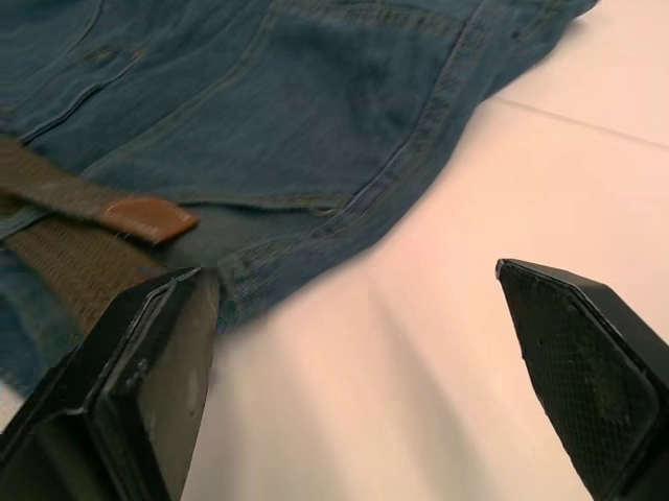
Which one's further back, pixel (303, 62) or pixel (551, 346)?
Pixel (303, 62)
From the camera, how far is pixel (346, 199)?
20.2 centimetres
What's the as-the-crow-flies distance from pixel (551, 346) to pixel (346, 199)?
13.5 centimetres
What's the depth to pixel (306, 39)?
27.7 centimetres
